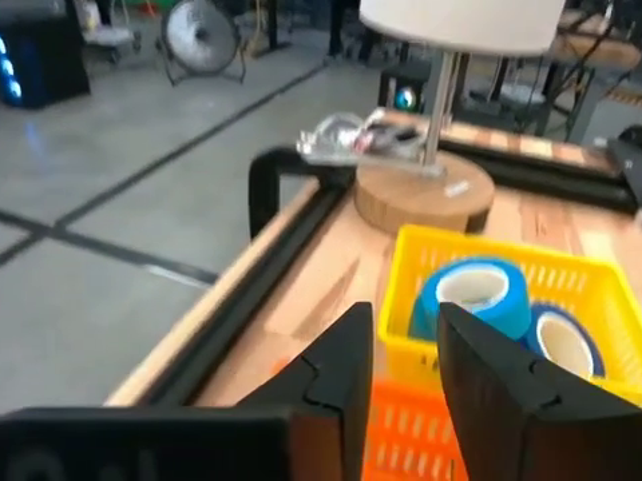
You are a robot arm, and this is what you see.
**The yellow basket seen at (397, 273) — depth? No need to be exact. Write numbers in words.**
Twenty-seven centimetres.

